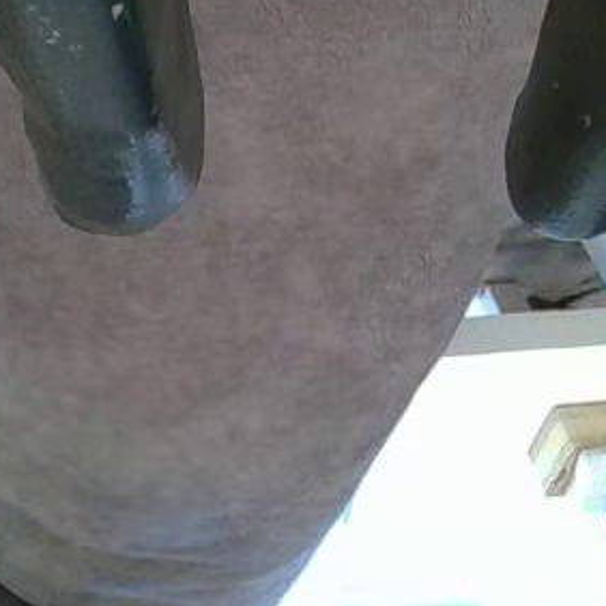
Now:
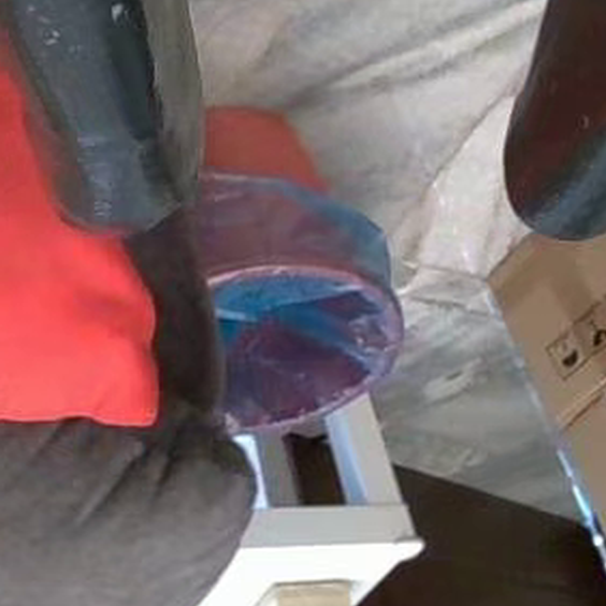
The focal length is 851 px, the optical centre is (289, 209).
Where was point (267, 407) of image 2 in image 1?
hidden
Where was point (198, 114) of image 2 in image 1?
moved
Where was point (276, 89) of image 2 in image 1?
out of view
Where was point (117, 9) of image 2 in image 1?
on the gripper
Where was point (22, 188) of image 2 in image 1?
out of view
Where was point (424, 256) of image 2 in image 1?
out of view
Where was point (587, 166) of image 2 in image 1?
on the gripper
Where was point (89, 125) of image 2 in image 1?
on the gripper
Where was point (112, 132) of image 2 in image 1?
on the gripper
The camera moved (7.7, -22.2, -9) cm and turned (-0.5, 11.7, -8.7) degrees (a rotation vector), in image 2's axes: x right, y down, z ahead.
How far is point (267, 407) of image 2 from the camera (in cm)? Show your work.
Match in image 1: hidden, so can't triangulate
Depth by eye ≈ 89.3 cm
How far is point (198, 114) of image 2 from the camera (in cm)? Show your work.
Match in image 1: it moved, so can't triangulate
Depth by eye ≈ 9.6 cm
